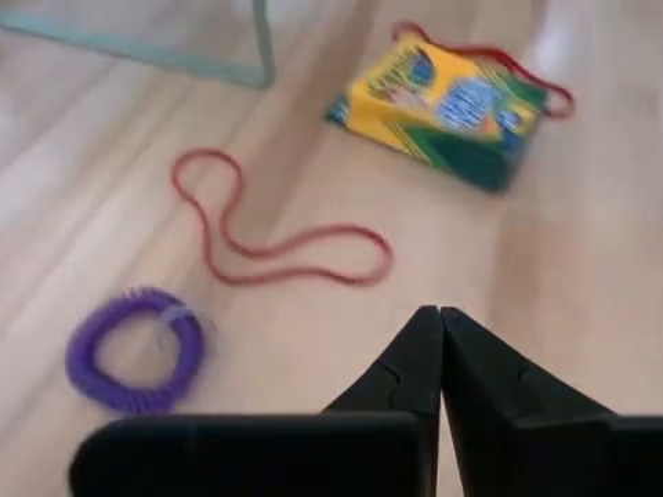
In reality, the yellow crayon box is 9.8cm wide.
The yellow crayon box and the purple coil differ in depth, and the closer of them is the purple coil.
